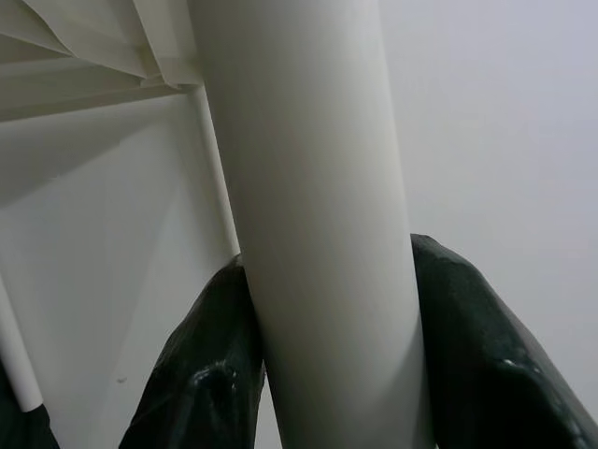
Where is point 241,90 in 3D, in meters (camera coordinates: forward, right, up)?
(0.061, -0.009, 0.021)

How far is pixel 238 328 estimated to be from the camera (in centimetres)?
6.5

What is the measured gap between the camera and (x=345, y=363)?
6.5cm

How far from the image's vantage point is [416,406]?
2.63 inches

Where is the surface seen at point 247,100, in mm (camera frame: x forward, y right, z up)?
(61, -8, 19)

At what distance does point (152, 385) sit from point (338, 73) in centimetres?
5.9

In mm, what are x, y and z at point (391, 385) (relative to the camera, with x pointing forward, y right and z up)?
(66, 16, -29)

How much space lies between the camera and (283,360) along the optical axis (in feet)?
0.230

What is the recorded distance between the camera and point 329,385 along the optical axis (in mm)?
67

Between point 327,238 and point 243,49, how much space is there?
3.3 centimetres

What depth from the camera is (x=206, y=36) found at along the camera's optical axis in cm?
6.0

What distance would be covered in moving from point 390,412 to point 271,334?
0.025 m

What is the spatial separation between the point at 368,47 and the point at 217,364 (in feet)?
0.186

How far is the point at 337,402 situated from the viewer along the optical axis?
67 mm

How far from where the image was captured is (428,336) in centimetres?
6.8

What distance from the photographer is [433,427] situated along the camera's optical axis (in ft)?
0.222

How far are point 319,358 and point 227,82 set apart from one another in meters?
0.049

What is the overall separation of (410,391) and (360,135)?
0.046 meters
